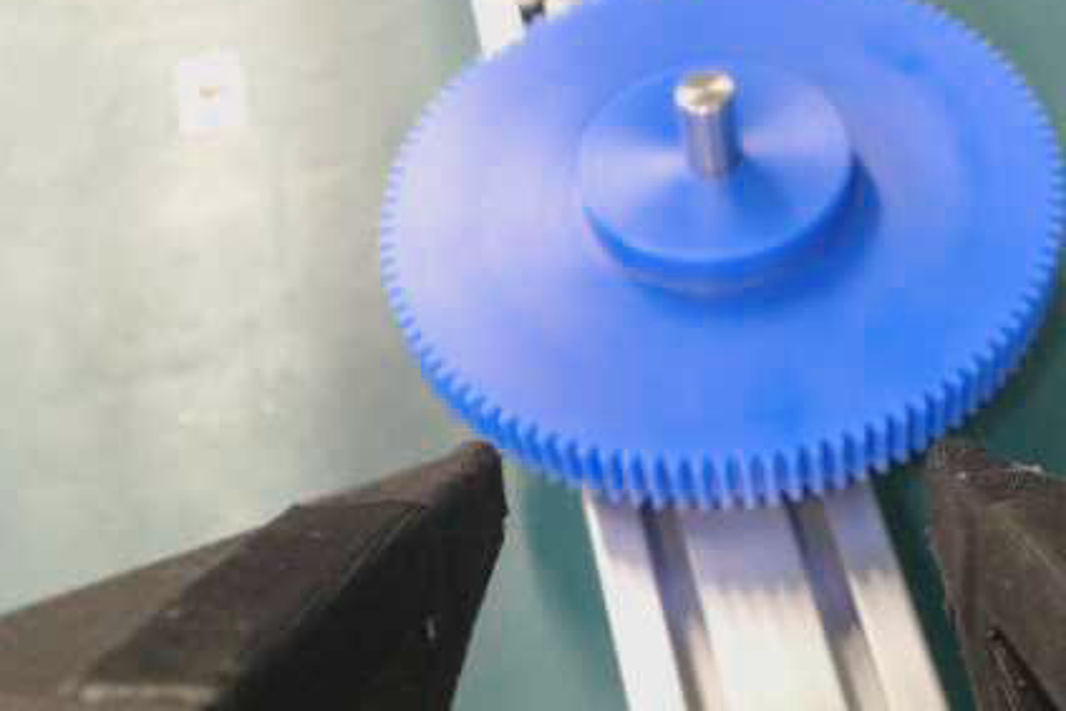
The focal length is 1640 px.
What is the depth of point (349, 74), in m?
0.469
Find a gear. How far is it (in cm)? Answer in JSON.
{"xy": [661, 326], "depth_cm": 34.0}
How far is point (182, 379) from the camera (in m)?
0.409
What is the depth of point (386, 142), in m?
0.451
